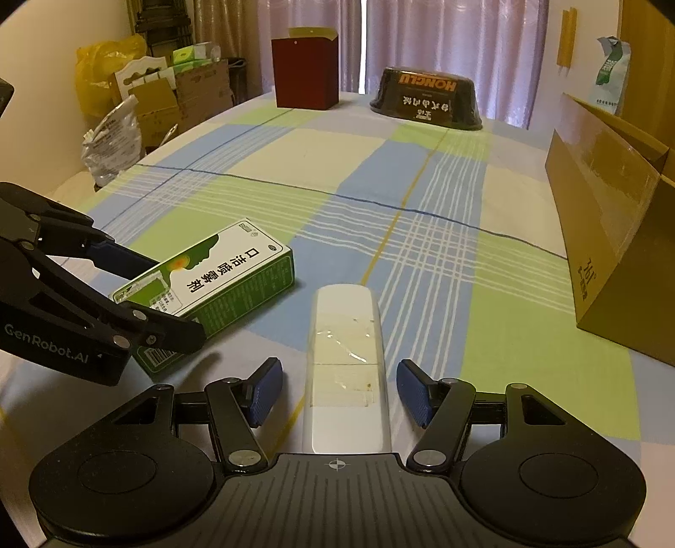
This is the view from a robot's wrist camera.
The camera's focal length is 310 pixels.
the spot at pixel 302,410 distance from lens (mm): 141
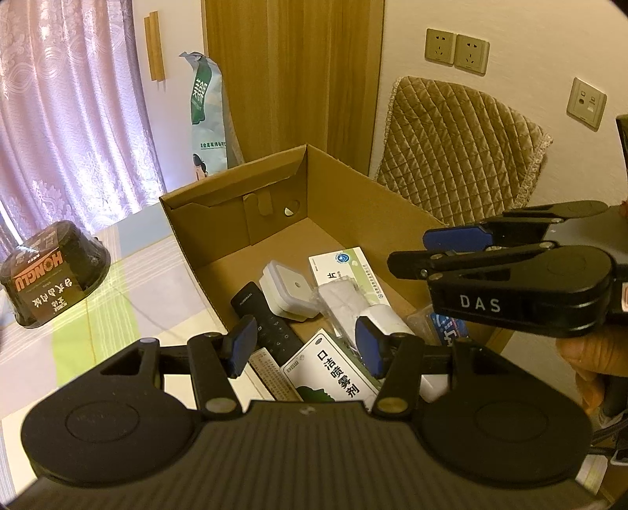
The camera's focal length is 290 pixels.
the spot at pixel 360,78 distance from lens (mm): 672
